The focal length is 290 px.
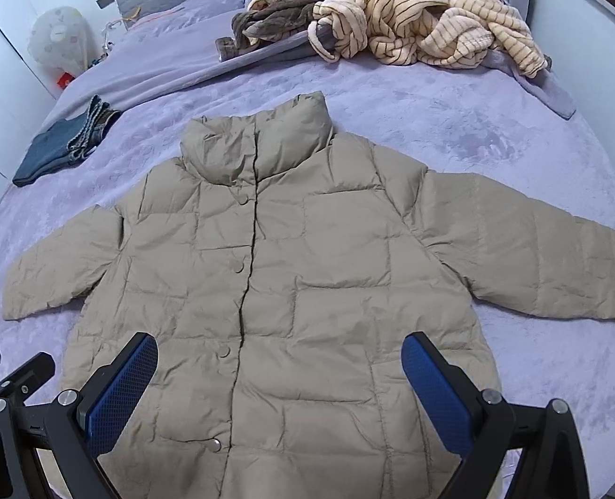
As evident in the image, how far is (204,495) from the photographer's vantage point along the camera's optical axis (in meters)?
0.19

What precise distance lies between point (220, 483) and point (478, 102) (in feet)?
2.28

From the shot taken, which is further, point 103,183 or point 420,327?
point 103,183

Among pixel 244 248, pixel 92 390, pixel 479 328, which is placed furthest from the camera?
pixel 244 248

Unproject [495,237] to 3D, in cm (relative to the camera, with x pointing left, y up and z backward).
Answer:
(-22.2, 1.4, -28.9)

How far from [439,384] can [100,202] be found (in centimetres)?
59.0

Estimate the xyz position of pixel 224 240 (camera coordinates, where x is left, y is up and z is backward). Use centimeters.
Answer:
(10.0, 1.1, -34.2)

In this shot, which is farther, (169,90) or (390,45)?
(169,90)

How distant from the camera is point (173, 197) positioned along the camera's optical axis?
0.38m

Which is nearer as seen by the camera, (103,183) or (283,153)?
(283,153)

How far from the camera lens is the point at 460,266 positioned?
0.28 metres

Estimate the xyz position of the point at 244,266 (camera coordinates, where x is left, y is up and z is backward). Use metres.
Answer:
(0.071, -0.019, -0.322)

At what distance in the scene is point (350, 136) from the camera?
13.57 inches

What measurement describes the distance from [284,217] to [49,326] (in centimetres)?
45.7

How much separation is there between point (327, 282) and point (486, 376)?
0.658 ft

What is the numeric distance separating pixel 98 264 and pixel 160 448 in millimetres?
284

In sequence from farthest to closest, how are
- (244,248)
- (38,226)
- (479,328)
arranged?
(38,226), (244,248), (479,328)

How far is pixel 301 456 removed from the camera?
21.3cm

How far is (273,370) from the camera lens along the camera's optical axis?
0.858 ft

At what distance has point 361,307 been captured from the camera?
27.9cm

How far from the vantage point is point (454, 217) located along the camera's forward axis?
0.30 m

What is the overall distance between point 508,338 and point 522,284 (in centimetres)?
6.6

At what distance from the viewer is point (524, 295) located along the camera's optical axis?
26.6 centimetres
